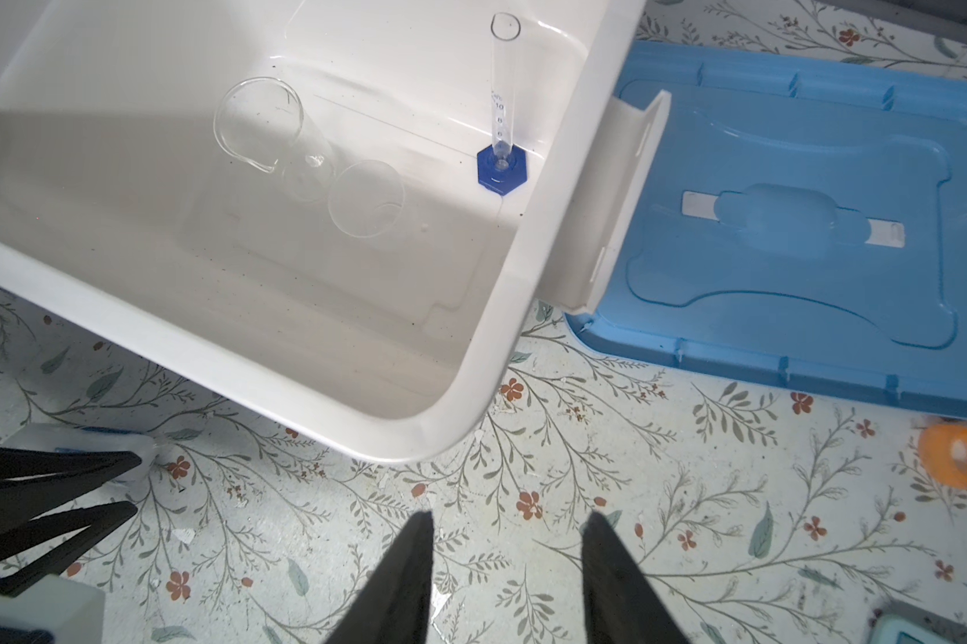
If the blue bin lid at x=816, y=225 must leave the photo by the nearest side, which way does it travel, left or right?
right
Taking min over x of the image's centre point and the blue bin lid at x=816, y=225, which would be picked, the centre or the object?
the centre
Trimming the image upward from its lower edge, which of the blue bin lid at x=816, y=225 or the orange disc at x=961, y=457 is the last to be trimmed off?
the blue bin lid
